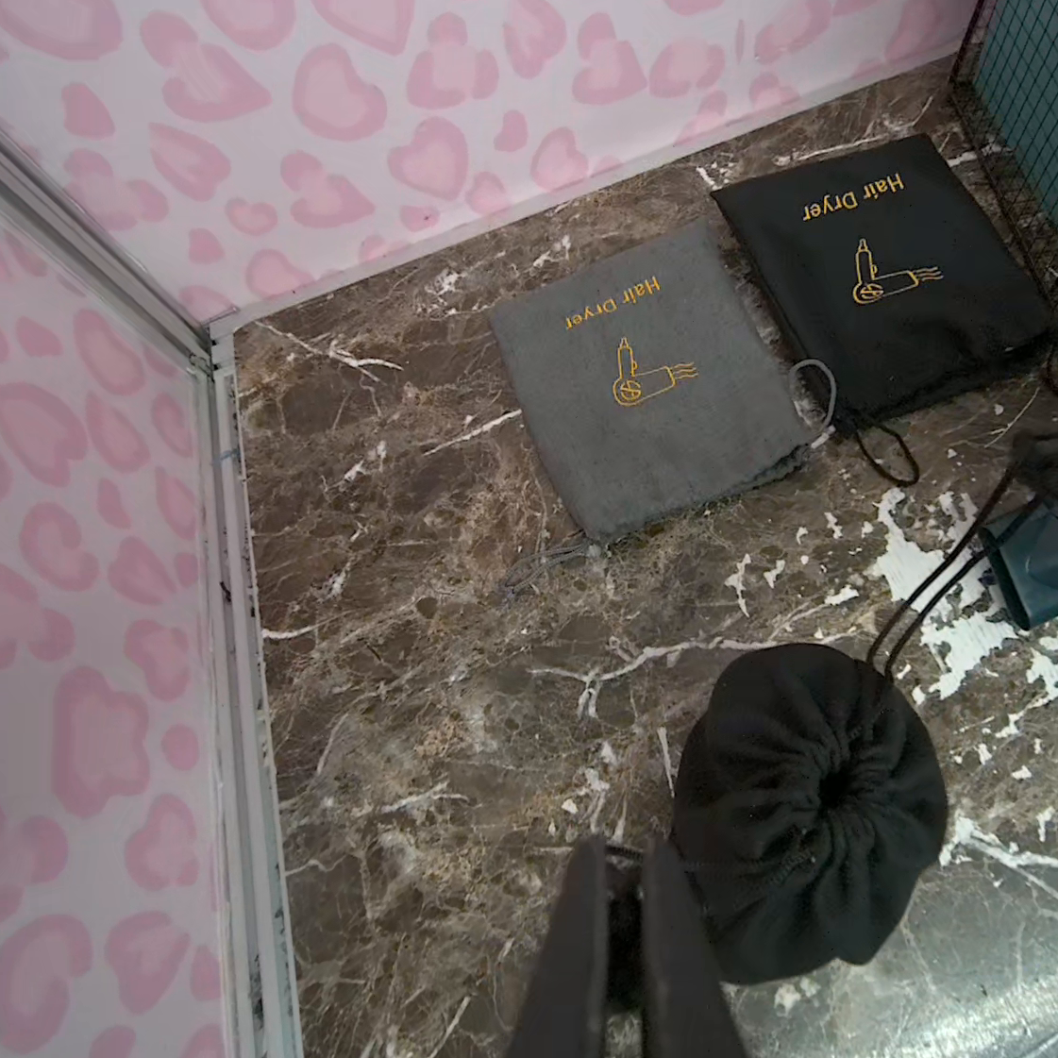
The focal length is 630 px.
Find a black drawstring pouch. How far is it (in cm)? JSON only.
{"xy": [809, 783], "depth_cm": 23.1}
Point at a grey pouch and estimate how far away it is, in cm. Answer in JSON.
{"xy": [646, 375], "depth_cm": 52.8}
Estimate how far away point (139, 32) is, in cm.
44.1
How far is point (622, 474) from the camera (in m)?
0.479
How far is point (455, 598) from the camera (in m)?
0.482
